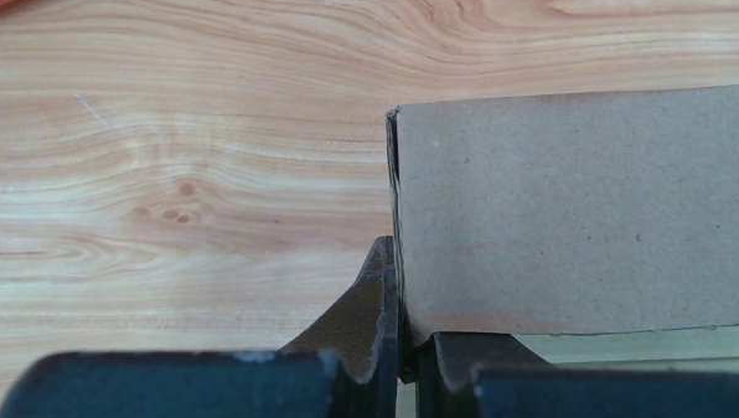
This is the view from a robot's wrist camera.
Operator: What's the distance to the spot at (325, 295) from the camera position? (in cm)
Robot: 19.3
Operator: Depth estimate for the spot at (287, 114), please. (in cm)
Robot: 21.0
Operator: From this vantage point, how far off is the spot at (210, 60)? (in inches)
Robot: 8.6
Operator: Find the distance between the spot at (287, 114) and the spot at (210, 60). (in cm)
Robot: 4.1
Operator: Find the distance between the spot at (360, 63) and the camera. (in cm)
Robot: 21.0
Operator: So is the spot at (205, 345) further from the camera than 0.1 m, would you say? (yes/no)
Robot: yes
